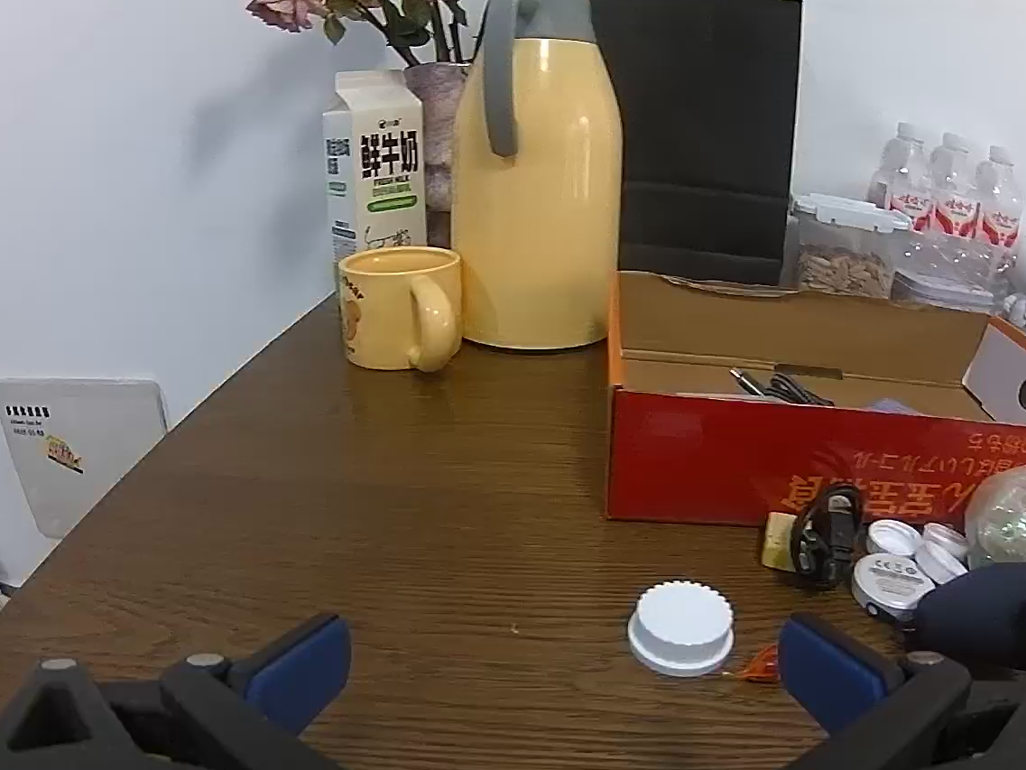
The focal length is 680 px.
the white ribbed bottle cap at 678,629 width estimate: 0.040m
